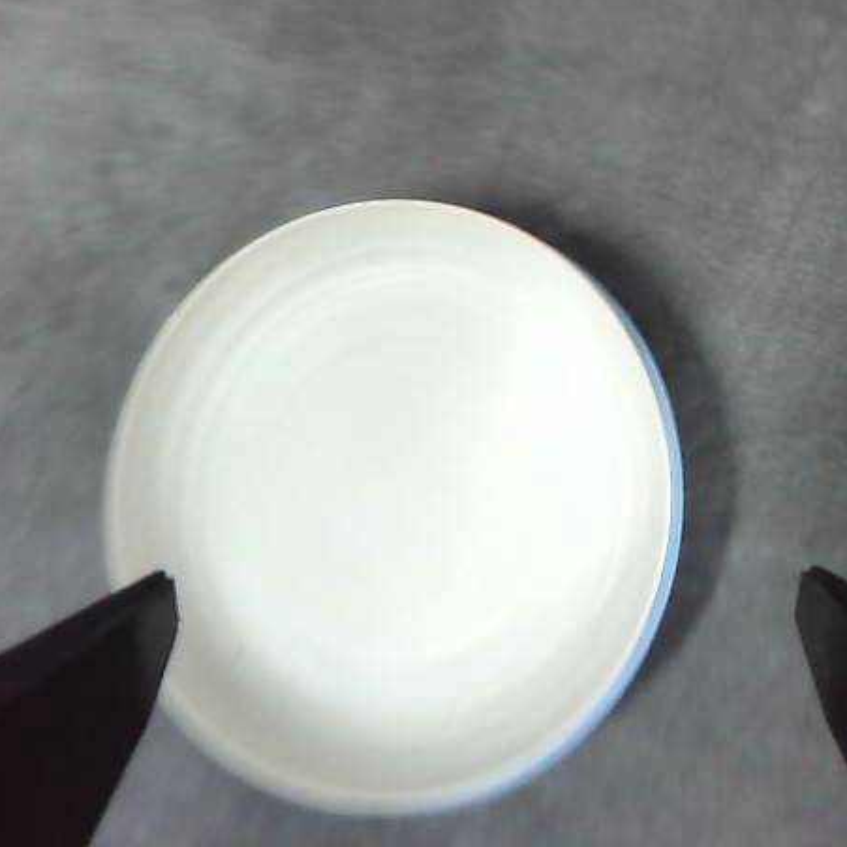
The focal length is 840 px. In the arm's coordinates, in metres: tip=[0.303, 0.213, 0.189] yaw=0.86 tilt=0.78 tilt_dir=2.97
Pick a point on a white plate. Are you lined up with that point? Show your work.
White plate: at (393, 462)
Where the gripper would land, going straight down: (717, 621)
Offset right in the picture ≈ -0.107 m
Offset up in the picture ≈ 0.053 m
Picture right, in the arm's axes = (cos(yaw), sin(yaw)) = (cos(0.86), sin(0.86)) = (0.652, 0.758)
Picture up, in the arm's axes = (-sin(yaw), cos(yaw)) = (-0.758, 0.652)
Move = offset right × picture right + offset up × picture up = -0.107 × (0.652, 0.758) + 0.053 × (-0.758, 0.652) = (-0.110, -0.047) m
New position = tip + move = (0.303, 0.213) + (-0.110, -0.047) = (0.193, 0.166) m
Length of the move = √((-0.110)² + (-0.047)²) = 0.120 m
Lined up (within 0.02 m)? 0.120 ≥ 0.02, so no
